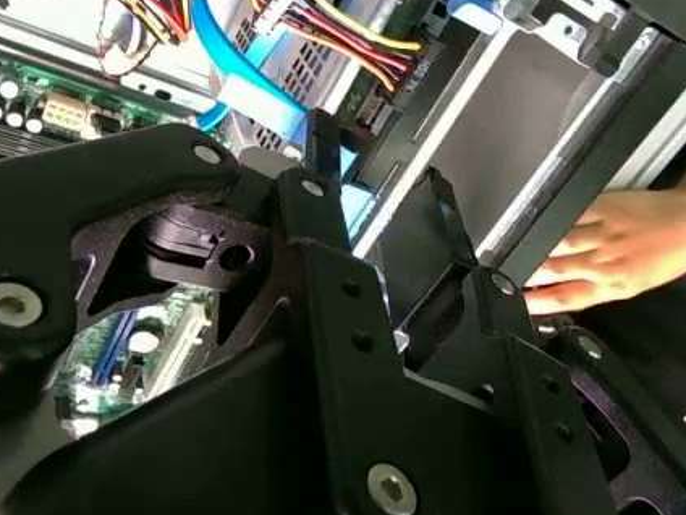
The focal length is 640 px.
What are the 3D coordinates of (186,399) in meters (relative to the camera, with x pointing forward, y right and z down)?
(0.073, -0.018, 0.016)

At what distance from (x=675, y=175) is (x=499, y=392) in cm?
51.6

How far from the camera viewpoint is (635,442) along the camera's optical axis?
10.7 cm

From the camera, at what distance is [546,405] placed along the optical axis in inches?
3.60

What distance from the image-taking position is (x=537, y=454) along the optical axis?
3.24 inches

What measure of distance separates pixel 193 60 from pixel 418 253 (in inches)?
9.13

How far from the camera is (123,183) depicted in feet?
0.300

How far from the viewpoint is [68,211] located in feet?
0.267

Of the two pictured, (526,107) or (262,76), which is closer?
(262,76)

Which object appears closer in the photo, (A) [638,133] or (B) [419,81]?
(B) [419,81]

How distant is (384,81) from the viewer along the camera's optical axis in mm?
203

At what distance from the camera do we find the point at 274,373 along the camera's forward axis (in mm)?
83

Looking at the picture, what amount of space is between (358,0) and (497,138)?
0.101 meters

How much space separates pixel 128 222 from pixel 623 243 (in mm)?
471

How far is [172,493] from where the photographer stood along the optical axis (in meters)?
0.063

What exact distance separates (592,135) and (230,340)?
16.8 centimetres

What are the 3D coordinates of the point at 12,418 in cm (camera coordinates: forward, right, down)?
(6.8, -3.5, 1.7)

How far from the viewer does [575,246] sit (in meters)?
0.490

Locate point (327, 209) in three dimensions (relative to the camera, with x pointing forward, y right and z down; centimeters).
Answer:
(11.4, -0.3, -0.9)

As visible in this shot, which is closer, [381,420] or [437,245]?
[381,420]

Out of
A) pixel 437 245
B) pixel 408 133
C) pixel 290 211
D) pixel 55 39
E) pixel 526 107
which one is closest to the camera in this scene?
pixel 290 211

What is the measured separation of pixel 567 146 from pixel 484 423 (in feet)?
0.535

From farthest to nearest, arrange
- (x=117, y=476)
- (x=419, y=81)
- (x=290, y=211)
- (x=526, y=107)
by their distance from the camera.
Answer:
(x=526, y=107), (x=419, y=81), (x=290, y=211), (x=117, y=476)
